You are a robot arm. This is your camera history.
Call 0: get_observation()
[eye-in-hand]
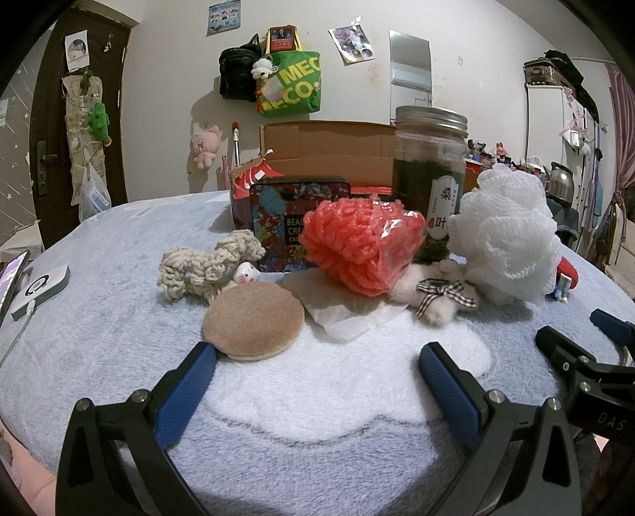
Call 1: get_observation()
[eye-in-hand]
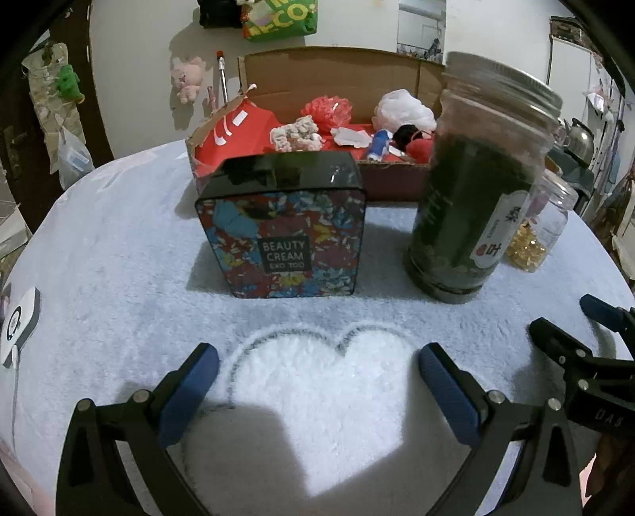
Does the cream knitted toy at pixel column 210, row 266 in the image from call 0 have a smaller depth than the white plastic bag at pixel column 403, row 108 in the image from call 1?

Yes.

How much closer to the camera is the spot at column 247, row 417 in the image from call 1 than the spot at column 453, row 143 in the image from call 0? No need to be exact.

41mm.

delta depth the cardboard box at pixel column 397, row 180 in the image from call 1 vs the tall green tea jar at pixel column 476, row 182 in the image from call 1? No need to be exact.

87mm.

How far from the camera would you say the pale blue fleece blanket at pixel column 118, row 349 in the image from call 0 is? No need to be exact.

101mm.

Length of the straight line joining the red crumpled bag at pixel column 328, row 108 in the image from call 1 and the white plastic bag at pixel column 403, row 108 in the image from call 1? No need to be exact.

109mm.

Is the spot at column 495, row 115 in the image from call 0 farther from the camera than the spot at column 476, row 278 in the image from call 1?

Yes.

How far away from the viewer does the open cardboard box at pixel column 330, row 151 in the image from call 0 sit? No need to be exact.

443mm.

